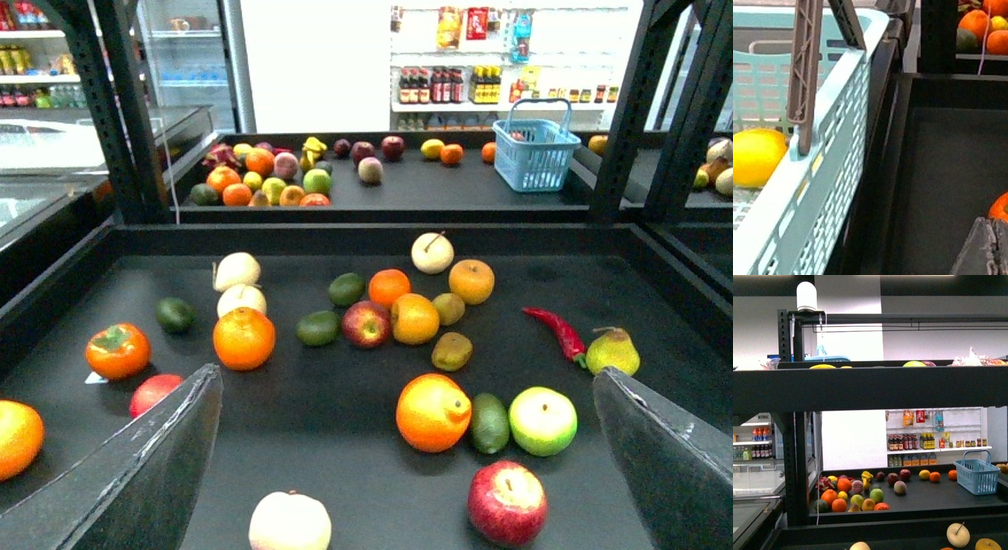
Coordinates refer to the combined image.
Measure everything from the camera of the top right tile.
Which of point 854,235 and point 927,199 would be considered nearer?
point 854,235

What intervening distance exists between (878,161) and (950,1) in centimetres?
39.5

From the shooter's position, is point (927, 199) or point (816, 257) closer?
point (816, 257)

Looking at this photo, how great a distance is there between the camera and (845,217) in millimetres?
478

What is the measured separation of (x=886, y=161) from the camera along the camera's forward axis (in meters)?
0.74

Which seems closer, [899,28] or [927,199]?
[927,199]

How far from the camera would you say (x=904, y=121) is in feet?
2.73

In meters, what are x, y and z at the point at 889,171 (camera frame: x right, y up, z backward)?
(0.030, -0.050, -0.720)

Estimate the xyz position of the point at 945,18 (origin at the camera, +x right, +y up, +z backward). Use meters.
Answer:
(0.149, 0.235, -0.942)

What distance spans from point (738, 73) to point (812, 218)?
0.25 m

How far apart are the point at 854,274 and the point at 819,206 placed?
0.580 ft

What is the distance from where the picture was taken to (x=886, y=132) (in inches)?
31.33

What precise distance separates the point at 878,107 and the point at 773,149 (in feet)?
0.83

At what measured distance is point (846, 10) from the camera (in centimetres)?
34.4

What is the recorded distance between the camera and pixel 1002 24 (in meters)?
1.31

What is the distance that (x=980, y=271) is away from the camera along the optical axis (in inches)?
3.10

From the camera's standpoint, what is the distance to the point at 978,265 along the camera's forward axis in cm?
8.0
